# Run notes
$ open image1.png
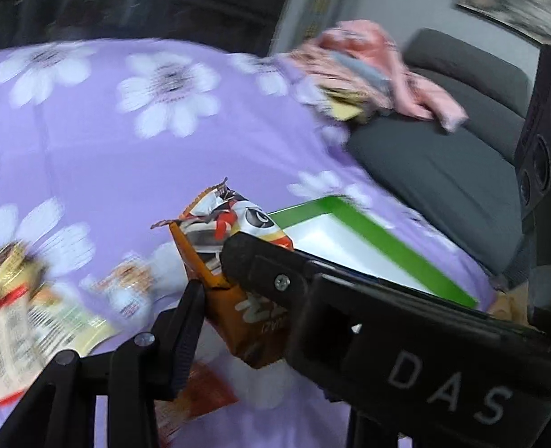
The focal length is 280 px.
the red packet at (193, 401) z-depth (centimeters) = 16.6
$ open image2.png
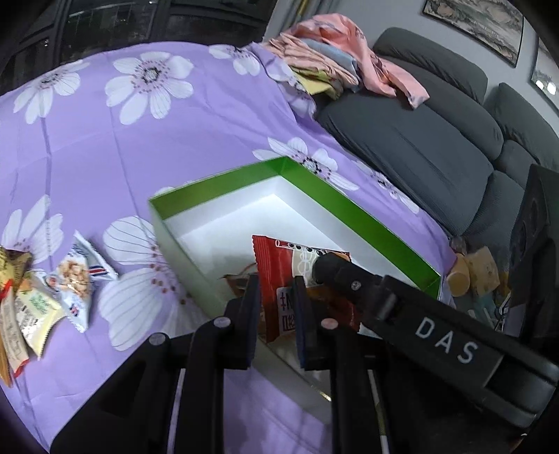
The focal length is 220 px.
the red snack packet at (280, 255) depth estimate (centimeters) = 12.9
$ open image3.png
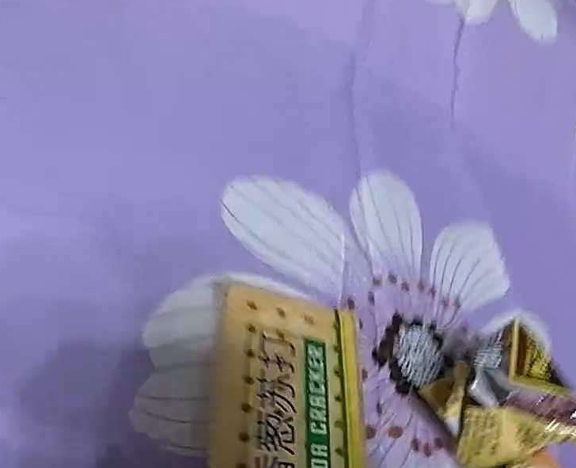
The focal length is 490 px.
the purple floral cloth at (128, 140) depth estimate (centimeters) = 22.5
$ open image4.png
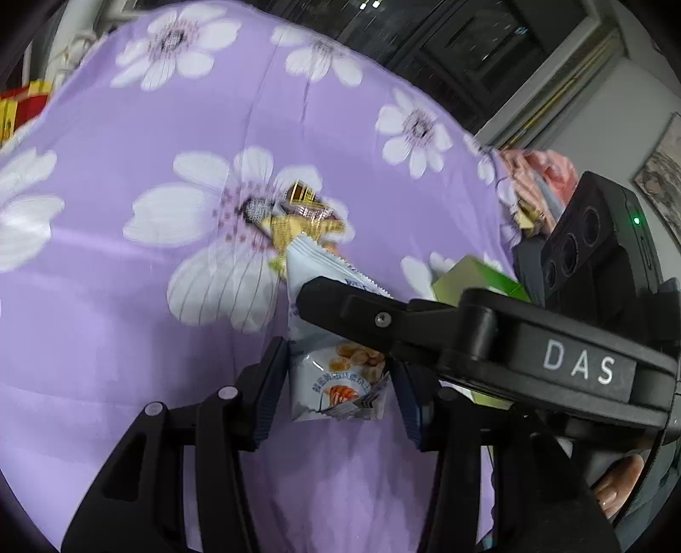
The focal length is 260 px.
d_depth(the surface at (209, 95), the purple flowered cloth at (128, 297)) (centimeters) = 18.9
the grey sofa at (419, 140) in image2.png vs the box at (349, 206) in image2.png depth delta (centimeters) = 29.1
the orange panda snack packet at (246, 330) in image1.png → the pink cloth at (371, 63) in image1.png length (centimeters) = 92.1
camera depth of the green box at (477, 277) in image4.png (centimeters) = 27.8
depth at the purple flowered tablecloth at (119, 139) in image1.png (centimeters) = 44.7
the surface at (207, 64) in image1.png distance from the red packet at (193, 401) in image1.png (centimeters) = 67.1
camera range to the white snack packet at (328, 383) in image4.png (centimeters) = 9.9
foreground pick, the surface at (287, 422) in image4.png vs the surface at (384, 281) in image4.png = surface at (287, 422) in image4.png
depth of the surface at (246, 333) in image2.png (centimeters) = 7.6
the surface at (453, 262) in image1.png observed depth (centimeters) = 54.4
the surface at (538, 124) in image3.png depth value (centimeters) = 44.6
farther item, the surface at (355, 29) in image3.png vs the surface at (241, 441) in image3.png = surface at (355, 29) in image3.png
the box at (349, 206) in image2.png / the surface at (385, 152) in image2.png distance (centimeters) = 48.2
